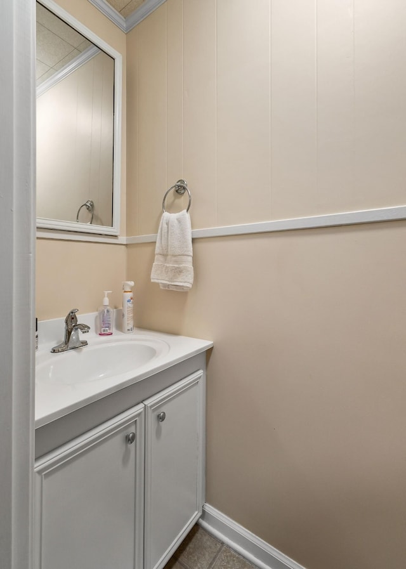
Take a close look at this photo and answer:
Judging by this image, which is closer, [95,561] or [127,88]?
[95,561]

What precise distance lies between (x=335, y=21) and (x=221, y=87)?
416 mm

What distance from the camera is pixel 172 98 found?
119 cm

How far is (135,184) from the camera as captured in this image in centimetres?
135

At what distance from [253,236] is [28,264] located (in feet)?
2.54

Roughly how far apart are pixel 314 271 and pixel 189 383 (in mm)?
612

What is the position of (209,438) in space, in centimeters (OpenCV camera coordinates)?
(3, 66, 112)

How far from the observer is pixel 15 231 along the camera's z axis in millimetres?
346

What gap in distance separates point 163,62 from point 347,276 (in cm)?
126

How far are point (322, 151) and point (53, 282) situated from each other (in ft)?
3.68

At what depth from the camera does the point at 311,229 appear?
87cm

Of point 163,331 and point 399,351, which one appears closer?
point 399,351

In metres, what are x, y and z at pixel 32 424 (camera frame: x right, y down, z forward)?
(-0.25, 0.20, 0.38)

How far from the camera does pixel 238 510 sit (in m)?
1.04

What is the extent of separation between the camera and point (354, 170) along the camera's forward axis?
0.80m

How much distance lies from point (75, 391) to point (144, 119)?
1.27 m

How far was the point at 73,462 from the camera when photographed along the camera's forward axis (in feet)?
2.05

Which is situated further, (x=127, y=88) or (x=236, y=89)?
(x=127, y=88)

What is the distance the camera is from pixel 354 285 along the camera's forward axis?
81 centimetres

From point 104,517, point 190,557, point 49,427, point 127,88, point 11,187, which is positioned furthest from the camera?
point 127,88

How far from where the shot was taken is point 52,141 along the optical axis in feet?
3.54

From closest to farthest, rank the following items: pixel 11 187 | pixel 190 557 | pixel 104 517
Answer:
pixel 11 187 < pixel 104 517 < pixel 190 557

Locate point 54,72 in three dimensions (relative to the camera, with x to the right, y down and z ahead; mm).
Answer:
(-609, -871, 1073)
